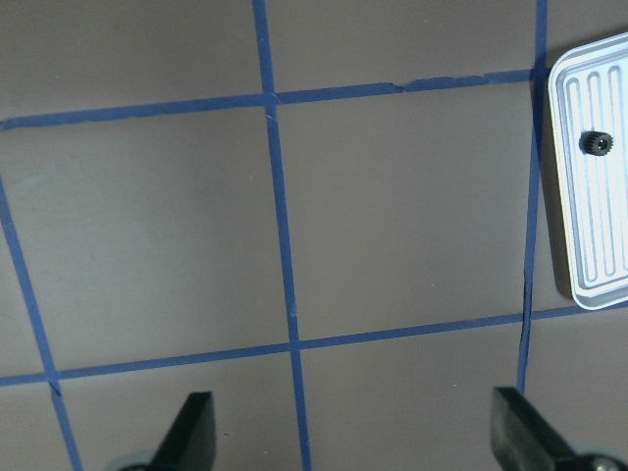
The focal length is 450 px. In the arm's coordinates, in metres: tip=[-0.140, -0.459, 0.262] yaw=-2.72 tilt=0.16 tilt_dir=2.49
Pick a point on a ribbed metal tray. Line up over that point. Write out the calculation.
Ribbed metal tray: at (587, 85)
Where the gripper would land: (306, 230)
Offset right in the image ≈ 0.257 m
Offset up in the image ≈ 0.127 m
Image right, in the arm's axes = (cos(yaw), sin(yaw)) = (cos(-2.72), sin(-2.72)) = (-0.912, -0.409)
Image up, in the arm's axes = (-sin(yaw), cos(yaw)) = (0.409, -0.912)
Move = offset right * image right + offset up * image up = 0.257 * (-0.912, -0.409) + 0.127 * (0.409, -0.912) = (-0.182, -0.221) m
Goal = tip + move = (-0.140, -0.459) + (-0.182, -0.221) = (-0.322, -0.680) m
Length of the move = sqrt((-0.182)^2 + (-0.221)^2) = 0.286 m
Lined up before the move (within 0.02 m)? 0.286 >= 0.02, so no
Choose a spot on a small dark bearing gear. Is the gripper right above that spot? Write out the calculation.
Small dark bearing gear: at (596, 142)
Where the gripper would land: (306, 230)
Offset right in the image ≈ 0.267 m
Offset up in the image ≈ 0.077 m
Image right, in the arm's axes = (cos(yaw), sin(yaw)) = (cos(-2.72), sin(-2.72)) = (-0.912, -0.409)
Image up, in the arm's axes = (-sin(yaw), cos(yaw)) = (0.409, -0.912)
Move = offset right * image right + offset up * image up = 0.267 * (-0.912, -0.409) + 0.077 * (0.409, -0.912) = (-0.212, -0.179) m
Goal = tip + move = (-0.140, -0.459) + (-0.212, -0.179) = (-0.352, -0.638) m
Length of the move = sqrt((-0.212)^2 + (-0.179)^2) = 0.277 m
Lined up (within 0.02 m)? 0.277 >= 0.02, so no
